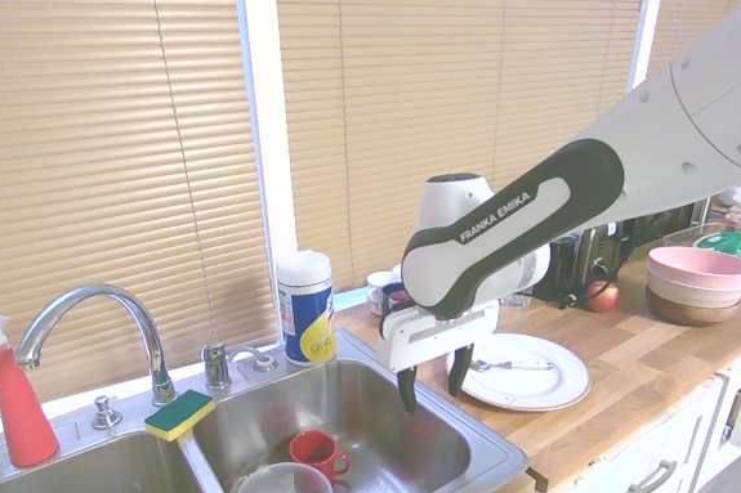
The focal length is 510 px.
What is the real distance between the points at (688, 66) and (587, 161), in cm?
8.9
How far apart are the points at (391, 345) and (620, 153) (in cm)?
36.3
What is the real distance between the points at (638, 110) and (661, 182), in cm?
5.8
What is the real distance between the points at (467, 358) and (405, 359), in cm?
13.2
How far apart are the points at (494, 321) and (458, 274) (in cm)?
28.0
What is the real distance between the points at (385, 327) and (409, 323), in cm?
3.1
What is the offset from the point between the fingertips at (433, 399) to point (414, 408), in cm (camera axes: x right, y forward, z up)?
-3.5, -3.3, -0.6
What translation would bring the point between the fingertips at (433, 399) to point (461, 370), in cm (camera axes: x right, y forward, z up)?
4.1, -1.0, 4.7
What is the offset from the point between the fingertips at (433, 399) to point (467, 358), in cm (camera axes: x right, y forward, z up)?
4.8, -1.4, 6.6
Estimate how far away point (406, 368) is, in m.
0.712
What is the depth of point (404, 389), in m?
0.751
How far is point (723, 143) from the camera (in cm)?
36.3
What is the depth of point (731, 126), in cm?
34.8
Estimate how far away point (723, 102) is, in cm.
34.5
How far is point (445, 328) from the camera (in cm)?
71.4
